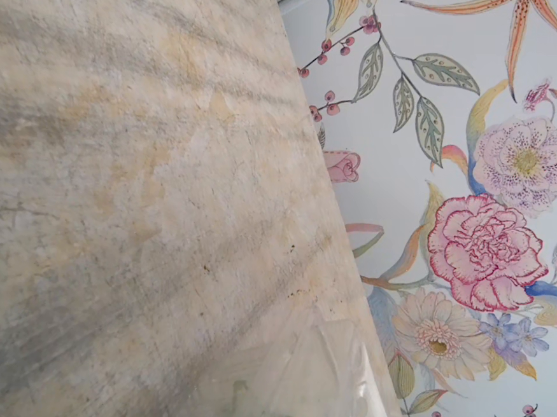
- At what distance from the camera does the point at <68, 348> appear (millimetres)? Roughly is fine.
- 133 millimetres
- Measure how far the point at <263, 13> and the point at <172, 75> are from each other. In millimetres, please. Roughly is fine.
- 279 millimetres
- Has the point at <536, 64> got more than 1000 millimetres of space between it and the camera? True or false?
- false
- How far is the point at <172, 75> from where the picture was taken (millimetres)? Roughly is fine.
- 257 millimetres
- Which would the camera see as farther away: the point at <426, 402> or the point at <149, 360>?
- the point at <426, 402>
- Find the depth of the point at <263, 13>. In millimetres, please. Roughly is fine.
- 501 millimetres
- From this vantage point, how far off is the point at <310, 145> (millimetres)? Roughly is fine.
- 534 millimetres
